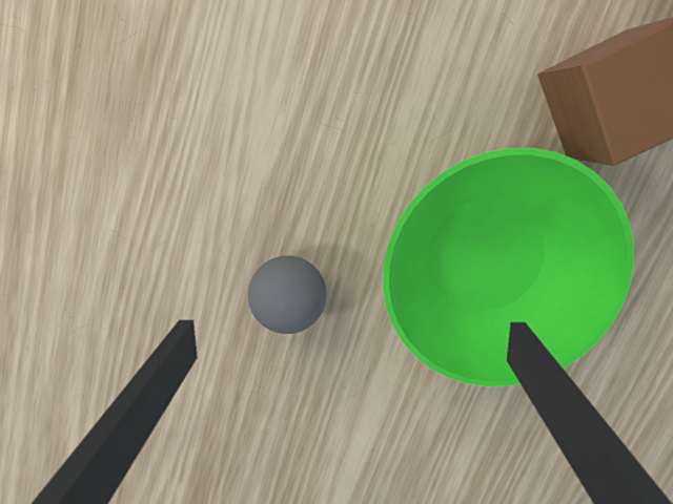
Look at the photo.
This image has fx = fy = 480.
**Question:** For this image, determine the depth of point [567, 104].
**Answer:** 0.215 m

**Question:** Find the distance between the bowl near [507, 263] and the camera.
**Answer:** 0.253 m

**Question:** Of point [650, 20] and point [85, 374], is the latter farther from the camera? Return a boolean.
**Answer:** true

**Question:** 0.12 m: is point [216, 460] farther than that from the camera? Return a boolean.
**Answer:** true

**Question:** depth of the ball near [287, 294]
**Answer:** 0.220 m

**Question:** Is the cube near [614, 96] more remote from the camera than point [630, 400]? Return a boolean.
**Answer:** false

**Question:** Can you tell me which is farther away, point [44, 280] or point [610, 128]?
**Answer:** point [44, 280]

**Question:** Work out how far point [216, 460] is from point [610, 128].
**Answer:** 0.270 m

